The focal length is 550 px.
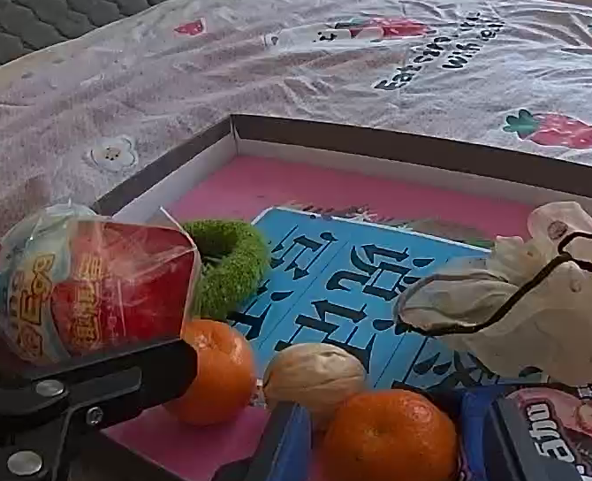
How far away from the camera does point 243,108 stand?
0.424 metres

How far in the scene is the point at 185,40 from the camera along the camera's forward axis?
1.954 feet

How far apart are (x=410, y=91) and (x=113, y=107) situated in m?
0.255

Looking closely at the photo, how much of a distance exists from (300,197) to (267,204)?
20 mm

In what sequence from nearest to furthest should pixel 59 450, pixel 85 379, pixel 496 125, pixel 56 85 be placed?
pixel 59 450
pixel 85 379
pixel 496 125
pixel 56 85

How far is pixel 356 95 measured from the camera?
0.431 meters

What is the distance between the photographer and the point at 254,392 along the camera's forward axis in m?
0.195

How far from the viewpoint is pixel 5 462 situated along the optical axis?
89 mm

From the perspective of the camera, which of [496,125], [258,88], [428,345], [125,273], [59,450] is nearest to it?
[59,450]

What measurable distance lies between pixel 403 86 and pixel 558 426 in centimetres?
35.2

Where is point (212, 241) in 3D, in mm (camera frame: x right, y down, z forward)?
(-40, 0, 258)

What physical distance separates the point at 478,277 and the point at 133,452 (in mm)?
121

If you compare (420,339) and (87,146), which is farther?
(87,146)

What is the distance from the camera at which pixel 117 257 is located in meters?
0.157

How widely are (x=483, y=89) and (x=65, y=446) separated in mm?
406

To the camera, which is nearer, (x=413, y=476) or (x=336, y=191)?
(x=413, y=476)

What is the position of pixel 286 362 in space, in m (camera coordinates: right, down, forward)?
(-0.004, 0.039, 0.172)

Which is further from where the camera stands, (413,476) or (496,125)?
(496,125)

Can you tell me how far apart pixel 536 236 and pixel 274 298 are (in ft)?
0.383

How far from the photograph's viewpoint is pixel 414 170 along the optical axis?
30.6cm

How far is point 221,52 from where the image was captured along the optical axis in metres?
0.536

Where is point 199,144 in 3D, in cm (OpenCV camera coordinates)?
(-6.3, -6.1, 34.1)

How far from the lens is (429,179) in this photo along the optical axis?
30.3cm
